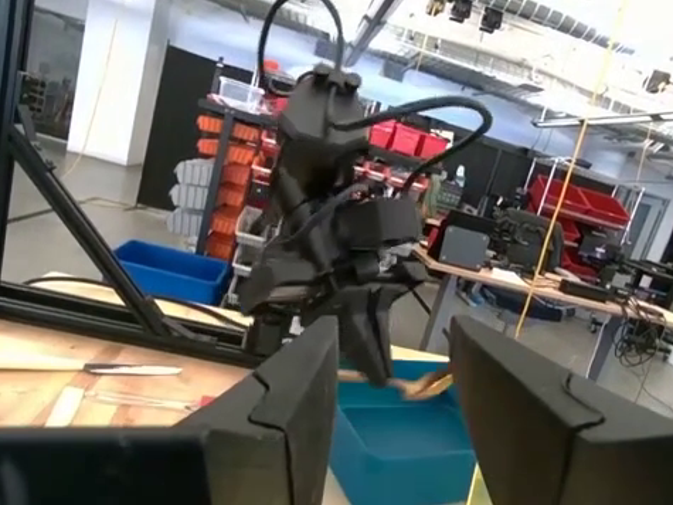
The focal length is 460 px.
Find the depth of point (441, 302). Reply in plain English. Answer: I'd estimate 8.6 ft.
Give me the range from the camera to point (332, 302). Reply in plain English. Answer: Point (332, 302) sits about 1.1 ft away.
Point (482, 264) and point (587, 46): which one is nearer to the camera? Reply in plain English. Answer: point (482, 264)
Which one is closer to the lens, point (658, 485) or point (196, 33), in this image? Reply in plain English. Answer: Should be point (658, 485).
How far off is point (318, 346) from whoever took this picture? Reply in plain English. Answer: Approximately 0.3 ft.
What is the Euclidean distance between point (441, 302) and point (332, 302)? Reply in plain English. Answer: approx 7.8 ft
